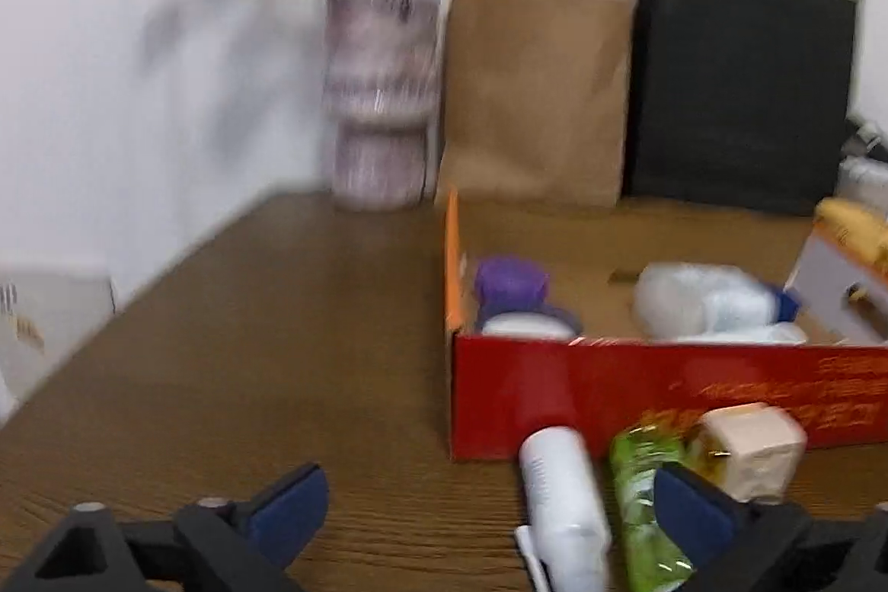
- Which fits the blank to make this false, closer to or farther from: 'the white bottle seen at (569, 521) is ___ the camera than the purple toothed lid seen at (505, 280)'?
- Farther from.
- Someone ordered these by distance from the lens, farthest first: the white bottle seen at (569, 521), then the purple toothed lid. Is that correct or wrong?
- Wrong.
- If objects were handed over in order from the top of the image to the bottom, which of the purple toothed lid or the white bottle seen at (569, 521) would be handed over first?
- The purple toothed lid.
